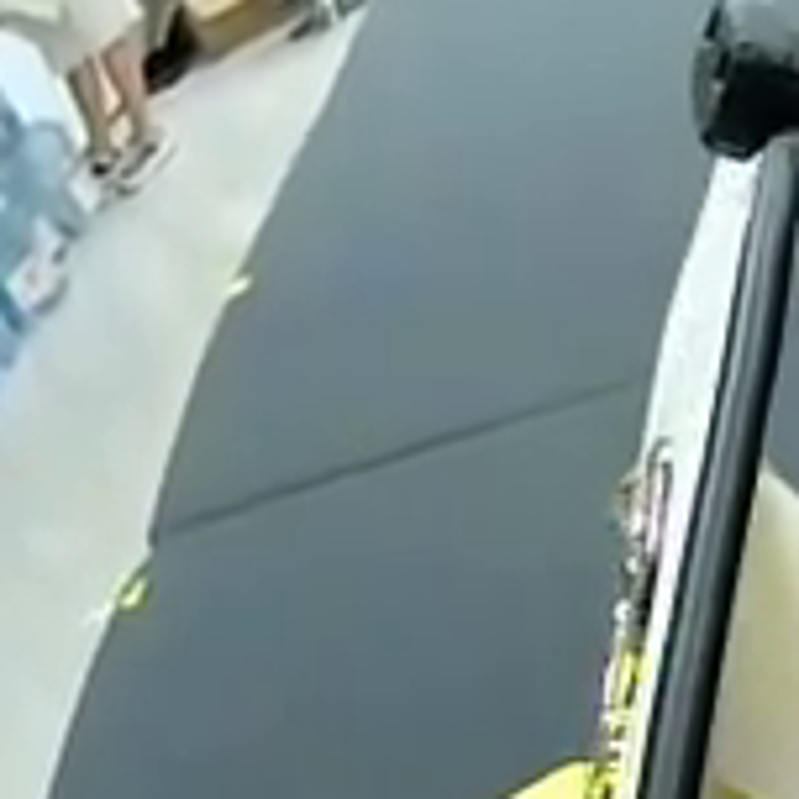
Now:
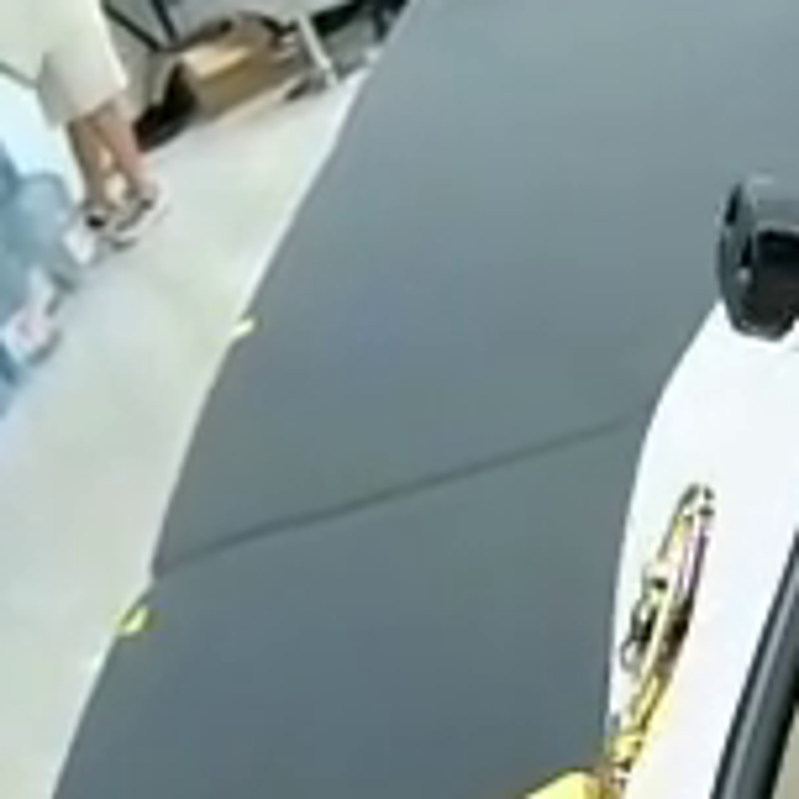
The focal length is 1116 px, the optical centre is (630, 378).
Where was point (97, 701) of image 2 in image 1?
[99, 671]
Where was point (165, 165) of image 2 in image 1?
[171, 107]
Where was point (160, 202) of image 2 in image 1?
[164, 145]
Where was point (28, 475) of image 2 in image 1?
[37, 423]
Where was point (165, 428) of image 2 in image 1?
[174, 373]
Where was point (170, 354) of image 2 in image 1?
[174, 302]
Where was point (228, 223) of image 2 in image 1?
[231, 165]
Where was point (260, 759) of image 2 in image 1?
[261, 730]
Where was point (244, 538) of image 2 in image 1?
[244, 500]
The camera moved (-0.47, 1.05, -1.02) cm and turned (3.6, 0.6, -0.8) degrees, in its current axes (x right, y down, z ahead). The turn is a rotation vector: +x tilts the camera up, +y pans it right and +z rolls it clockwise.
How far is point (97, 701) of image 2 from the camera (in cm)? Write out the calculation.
Same point in image 1: (99, 671)
Lens distortion: too large to triangulate
Depth by eye ≈ 46.0 cm
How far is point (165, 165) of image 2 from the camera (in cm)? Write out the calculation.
Same point in image 1: (171, 107)
Lens distortion: too large to triangulate
Depth by eye ≈ 461.2 cm
